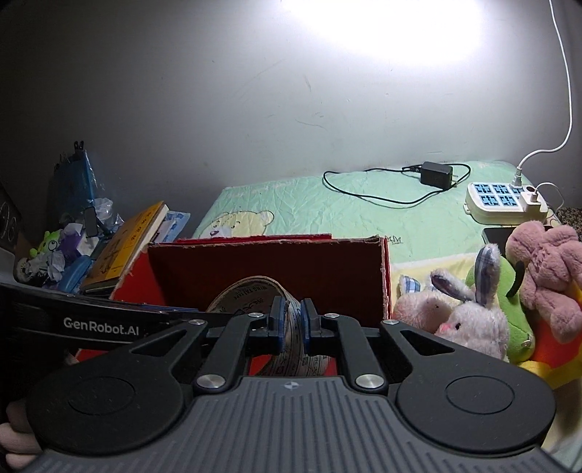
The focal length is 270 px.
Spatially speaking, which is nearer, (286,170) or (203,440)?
(203,440)

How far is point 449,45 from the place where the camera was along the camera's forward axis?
0.373 metres

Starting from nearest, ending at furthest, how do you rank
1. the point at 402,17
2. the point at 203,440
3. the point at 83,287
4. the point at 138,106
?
the point at 203,440 → the point at 402,17 → the point at 83,287 → the point at 138,106

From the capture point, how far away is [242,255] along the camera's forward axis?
0.278 metres

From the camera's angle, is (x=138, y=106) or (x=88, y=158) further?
(x=88, y=158)

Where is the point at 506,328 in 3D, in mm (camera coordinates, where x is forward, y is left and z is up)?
(154, -164, -70)

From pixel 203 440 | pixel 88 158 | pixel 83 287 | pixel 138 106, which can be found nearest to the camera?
pixel 203 440

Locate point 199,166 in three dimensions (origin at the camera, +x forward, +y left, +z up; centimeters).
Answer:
(61.9, 22.8, 17.0)

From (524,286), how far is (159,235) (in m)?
0.641

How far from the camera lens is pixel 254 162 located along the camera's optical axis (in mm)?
600

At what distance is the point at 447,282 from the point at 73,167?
0.936 metres

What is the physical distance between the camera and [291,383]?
5.8 centimetres

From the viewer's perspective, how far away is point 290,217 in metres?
0.501

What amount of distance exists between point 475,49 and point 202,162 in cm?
67.3

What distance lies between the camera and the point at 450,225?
1.277 ft

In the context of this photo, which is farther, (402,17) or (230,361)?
(402,17)

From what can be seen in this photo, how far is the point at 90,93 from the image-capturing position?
19.65 inches

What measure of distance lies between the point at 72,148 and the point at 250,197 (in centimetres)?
61.6

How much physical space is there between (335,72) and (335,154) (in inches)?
7.09

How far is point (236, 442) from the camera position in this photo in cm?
3.7

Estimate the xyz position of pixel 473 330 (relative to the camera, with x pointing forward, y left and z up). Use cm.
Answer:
(16.1, -13.3, -6.9)

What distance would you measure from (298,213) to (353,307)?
0.257 metres

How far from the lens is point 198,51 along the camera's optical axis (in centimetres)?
44.5
